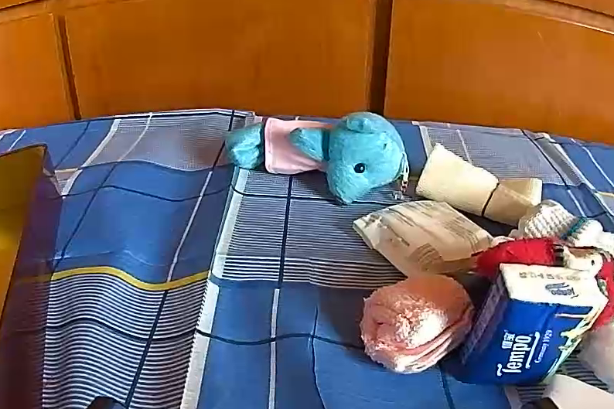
If the picture were mirrored horizontally, on which side of the blue Tempo tissue pack would the blue plush toy show up, right or left?
[a] left [b] right
Answer: [b] right
After turning the printed photo 180 degrees, which side of the blue Tempo tissue pack is the blue plush toy on, left or right?
[a] right [b] left
Answer: [a] right
Rejecting the object shown higher in the frame, which of the blue Tempo tissue pack or the blue plush toy would be chosen?
[a] the blue plush toy [b] the blue Tempo tissue pack
Answer: [b] the blue Tempo tissue pack
Flicking between left and right images of a stereo camera here, which would appear to jump less: the blue Tempo tissue pack or the blue plush toy?
[a] the blue Tempo tissue pack [b] the blue plush toy
Answer: [b] the blue plush toy
If the blue Tempo tissue pack and the blue plush toy swapped places, would the blue Tempo tissue pack end up closer to the camera than it is now?
[a] no [b] yes
Answer: [a] no
